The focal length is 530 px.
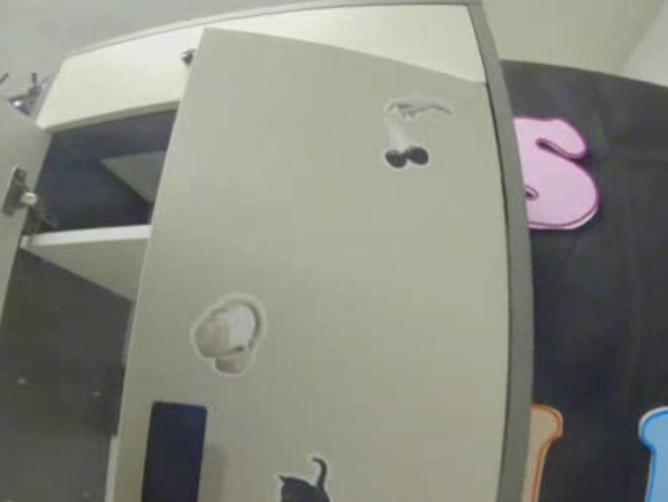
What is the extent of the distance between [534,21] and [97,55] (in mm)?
1810

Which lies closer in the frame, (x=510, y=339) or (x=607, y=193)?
(x=510, y=339)

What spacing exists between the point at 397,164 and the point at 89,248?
13.65 inches

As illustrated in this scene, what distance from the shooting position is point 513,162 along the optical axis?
1.349 feet

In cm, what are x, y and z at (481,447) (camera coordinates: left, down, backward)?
(-10.1, 14.2, -30.9)

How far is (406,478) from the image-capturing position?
0.292 metres

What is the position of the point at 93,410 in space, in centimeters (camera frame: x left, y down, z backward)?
(32.6, 23.5, -61.2)

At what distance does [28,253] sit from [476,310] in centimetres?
47.7

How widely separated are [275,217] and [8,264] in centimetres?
33.9

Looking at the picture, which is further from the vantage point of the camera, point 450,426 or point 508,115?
point 508,115

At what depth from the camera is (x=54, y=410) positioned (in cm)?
53.9

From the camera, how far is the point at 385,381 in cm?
31.3

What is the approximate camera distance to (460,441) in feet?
1.011

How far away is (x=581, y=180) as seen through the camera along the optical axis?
769mm

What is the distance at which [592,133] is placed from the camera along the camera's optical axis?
0.802m

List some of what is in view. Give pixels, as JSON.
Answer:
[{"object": "cabinet", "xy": [267, 68]}]

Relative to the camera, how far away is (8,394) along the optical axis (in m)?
0.467
